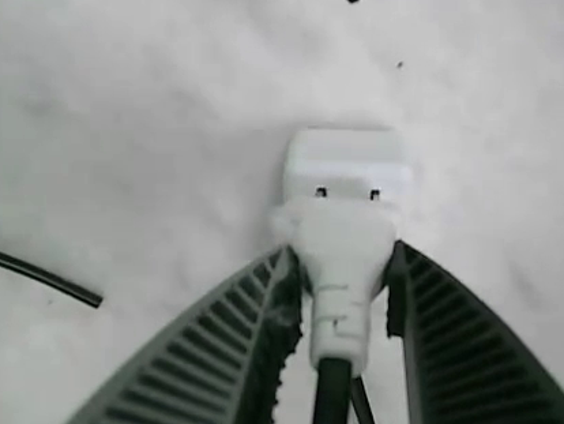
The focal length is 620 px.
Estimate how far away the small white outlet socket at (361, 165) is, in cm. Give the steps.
True size: about 3.0 cm
Edge pixels: (285, 162), (408, 168)
Apparent size = sqrt((408 - 285)^2 + (168 - 162)^2) = 123 px
Depth = focal length * true size / apparent size = 620 * 3.0 / 123 = 15.1 cm
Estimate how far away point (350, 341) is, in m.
0.112
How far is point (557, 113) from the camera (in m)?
0.152
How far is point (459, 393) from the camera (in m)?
0.089
